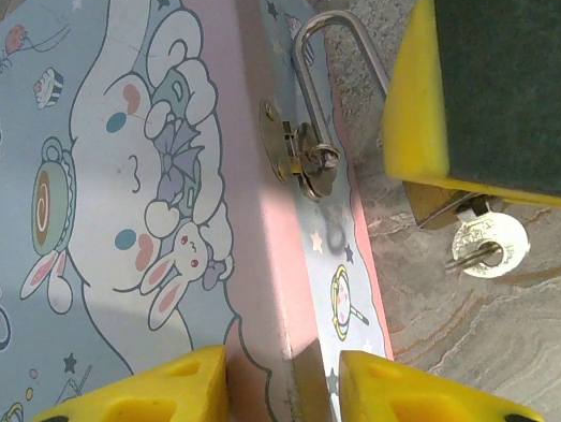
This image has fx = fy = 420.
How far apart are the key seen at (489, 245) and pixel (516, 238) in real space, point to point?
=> 0.8 cm.
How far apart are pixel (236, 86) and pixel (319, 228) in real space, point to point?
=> 4.1 cm.
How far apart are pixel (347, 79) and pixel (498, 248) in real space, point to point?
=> 8.2 cm.
